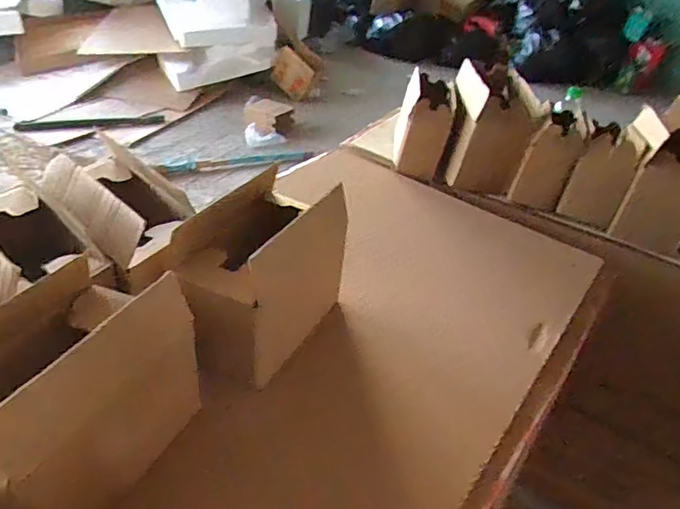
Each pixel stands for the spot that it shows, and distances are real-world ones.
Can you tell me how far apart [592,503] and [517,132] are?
95.7 centimetres

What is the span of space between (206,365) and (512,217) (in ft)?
2.571

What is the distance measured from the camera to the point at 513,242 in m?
1.133

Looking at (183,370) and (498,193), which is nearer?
(183,370)

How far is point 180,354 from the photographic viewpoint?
577 millimetres

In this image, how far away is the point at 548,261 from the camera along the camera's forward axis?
1.092m

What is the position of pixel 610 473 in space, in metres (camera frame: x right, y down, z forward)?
(0.654, 0.532, 1.239)

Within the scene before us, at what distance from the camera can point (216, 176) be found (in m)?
2.693

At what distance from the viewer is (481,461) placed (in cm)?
62.3

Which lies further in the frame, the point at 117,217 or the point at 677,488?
the point at 677,488

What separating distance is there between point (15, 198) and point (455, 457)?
2.191ft

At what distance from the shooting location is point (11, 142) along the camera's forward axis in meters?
2.465

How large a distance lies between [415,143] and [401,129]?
0.088 m

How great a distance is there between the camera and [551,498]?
4.523 feet

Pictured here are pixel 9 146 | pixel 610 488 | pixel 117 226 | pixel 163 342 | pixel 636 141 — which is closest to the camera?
pixel 163 342

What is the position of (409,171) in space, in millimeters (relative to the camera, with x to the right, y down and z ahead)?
(168, -200, 1229)

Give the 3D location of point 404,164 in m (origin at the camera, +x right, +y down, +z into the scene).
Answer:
(0.155, -0.217, 1.232)

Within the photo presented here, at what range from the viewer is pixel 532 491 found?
141.8 cm

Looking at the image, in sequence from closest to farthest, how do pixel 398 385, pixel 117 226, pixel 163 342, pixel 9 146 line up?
pixel 163 342
pixel 117 226
pixel 398 385
pixel 9 146

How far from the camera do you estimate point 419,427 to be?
2.250 ft

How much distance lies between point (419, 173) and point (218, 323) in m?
0.694

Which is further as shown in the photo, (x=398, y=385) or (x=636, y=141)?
(x=636, y=141)
